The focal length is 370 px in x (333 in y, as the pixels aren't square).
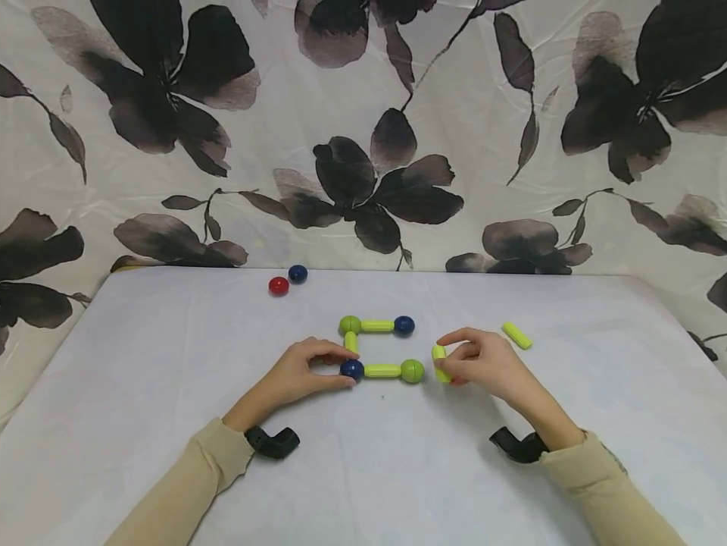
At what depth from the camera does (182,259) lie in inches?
26.38

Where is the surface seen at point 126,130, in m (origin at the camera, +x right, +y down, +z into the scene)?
(-0.323, -0.215, 0.492)

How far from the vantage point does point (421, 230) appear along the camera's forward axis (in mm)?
635

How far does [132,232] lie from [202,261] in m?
0.124

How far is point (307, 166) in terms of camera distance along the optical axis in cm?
53.3

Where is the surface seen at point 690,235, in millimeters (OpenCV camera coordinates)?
(490, -62, 567)

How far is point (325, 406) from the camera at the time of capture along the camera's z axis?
0.497 meters

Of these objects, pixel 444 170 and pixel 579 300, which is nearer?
pixel 444 170

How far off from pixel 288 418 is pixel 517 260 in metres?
0.498

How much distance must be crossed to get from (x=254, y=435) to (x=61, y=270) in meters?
0.419

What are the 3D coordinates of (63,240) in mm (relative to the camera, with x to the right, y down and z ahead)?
(-430, -53, 515)

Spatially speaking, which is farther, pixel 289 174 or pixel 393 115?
pixel 289 174

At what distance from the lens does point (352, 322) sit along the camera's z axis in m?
0.571

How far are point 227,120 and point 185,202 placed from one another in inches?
7.08

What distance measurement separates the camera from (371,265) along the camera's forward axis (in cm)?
69.4

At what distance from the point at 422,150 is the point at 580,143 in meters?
0.221

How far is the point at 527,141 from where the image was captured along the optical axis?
1.594 feet

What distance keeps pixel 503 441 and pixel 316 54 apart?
21.16 inches

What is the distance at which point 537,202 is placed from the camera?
1.841 feet

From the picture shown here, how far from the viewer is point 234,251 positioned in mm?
663

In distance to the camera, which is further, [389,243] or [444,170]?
[389,243]
